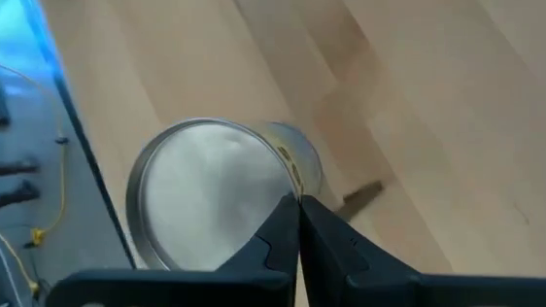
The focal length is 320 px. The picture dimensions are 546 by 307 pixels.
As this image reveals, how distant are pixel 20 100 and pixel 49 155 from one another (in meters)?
0.513

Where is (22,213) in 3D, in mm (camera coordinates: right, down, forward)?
(-1783, 425, 2182)

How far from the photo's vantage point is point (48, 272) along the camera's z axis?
206.1 cm

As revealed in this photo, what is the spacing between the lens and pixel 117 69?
286 mm

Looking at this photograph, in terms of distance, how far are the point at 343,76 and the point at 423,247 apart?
0.194 m

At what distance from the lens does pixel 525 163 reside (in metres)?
0.276

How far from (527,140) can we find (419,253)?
140 millimetres

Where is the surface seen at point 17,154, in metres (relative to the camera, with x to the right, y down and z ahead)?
(-1.836, 0.010, 2.198)

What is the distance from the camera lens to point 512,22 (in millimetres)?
276

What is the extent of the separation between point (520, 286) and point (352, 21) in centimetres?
34.3

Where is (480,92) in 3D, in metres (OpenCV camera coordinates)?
(0.189, -0.055, 0.288)

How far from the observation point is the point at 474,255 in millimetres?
295

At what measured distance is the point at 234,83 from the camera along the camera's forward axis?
0.231 m

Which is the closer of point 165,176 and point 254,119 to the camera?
point 165,176

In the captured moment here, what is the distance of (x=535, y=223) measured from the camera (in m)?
0.274

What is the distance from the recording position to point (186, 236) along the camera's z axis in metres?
0.124

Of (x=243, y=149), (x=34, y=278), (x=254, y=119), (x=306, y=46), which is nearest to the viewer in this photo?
(x=243, y=149)

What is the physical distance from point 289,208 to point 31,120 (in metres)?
2.629

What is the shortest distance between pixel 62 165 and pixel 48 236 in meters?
0.511

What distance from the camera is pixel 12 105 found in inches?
87.32

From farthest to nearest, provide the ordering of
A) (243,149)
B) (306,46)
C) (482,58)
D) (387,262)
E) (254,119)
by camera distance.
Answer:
(306,46), (482,58), (254,119), (243,149), (387,262)

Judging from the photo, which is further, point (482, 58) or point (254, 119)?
point (482, 58)

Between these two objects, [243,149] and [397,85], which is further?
[397,85]
